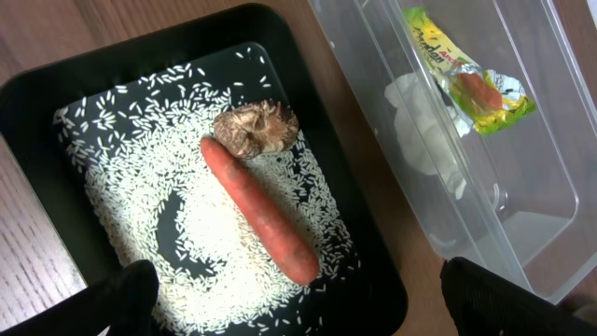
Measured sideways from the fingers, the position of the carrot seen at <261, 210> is 2.8 centimeters left.
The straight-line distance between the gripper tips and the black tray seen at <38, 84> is 19.9 centimeters.
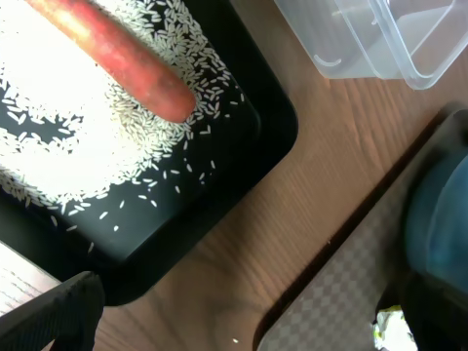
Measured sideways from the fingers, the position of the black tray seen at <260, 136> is 0.7 centimeters right.
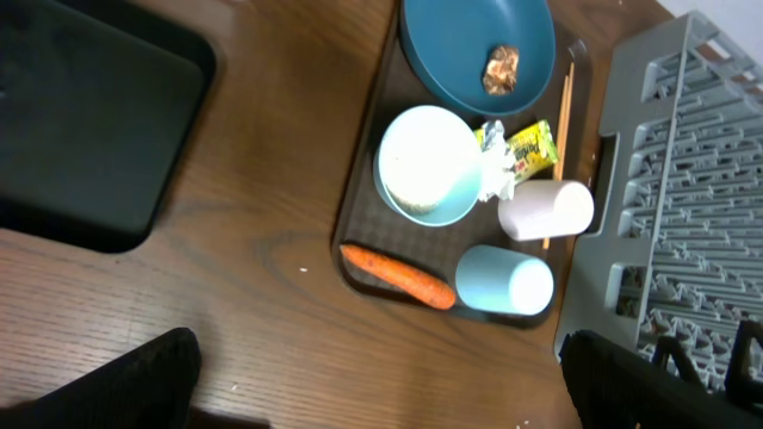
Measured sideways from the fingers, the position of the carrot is 1.3 centimeters right.
